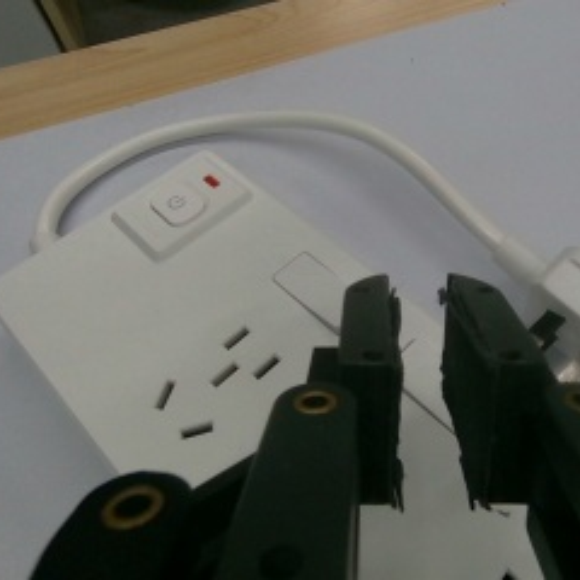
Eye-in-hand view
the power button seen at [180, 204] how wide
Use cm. About 1.4 cm across.
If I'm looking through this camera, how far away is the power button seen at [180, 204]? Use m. I'd say 0.169 m.
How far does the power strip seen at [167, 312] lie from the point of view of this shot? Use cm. Close to 15.0 cm.
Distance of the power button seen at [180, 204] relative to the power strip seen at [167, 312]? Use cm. ~3.9 cm
